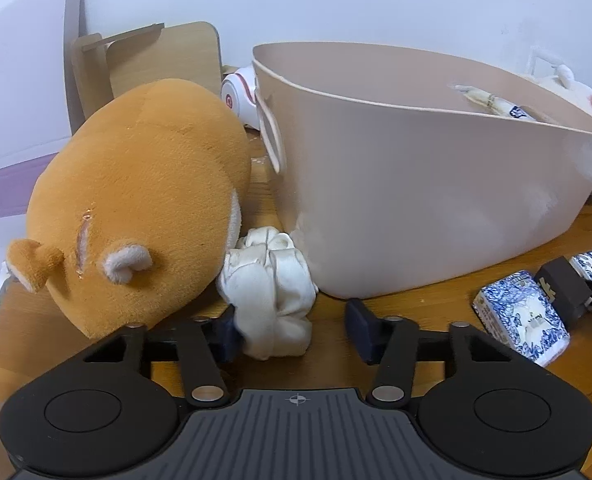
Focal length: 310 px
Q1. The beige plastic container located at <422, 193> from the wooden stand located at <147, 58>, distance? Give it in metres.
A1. approximately 0.401 metres

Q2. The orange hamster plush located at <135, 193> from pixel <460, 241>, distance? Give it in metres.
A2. approximately 0.157 metres

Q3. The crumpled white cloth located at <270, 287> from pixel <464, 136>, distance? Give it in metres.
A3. approximately 0.096 metres

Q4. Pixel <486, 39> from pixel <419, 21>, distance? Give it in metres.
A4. approximately 0.140 metres

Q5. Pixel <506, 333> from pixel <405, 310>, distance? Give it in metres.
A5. approximately 0.063 metres

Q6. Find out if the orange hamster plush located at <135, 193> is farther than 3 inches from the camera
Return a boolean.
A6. true

